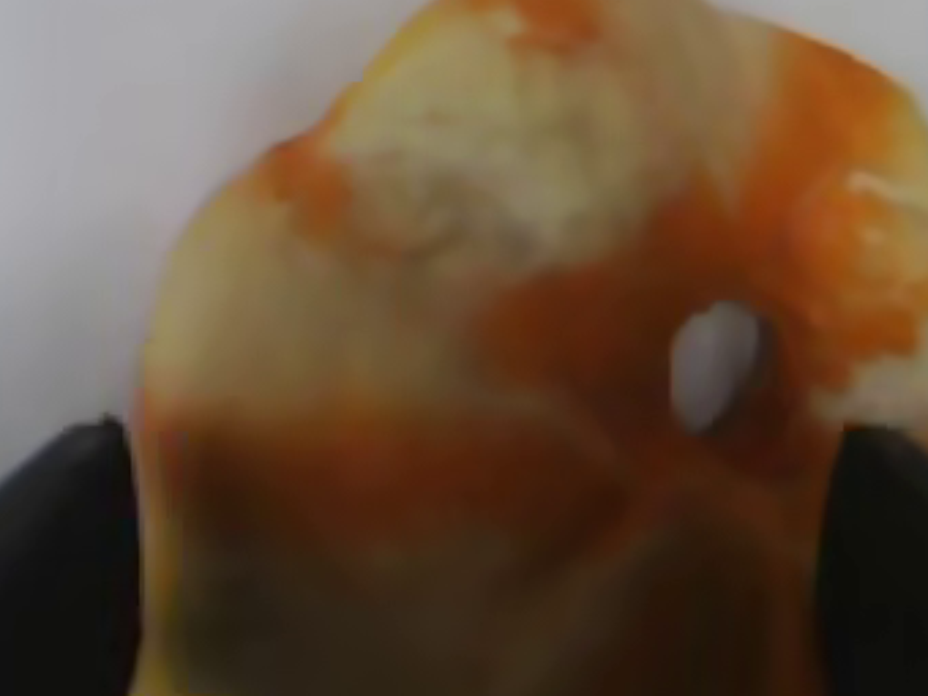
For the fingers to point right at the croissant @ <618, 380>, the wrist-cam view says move up.
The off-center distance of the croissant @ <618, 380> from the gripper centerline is 1.3 cm to the right.
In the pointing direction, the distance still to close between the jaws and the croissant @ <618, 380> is 0.9 cm.
